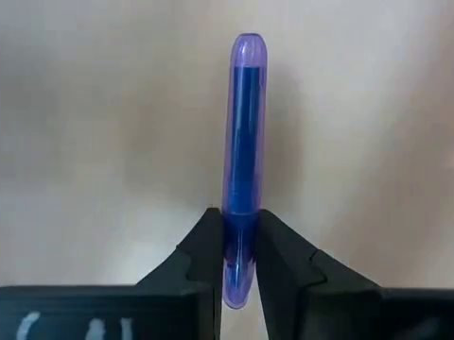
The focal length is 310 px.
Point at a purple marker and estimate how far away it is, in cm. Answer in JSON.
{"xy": [243, 132], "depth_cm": 8.4}
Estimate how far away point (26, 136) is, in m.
0.10
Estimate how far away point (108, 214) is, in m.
0.11
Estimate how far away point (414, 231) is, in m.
0.11
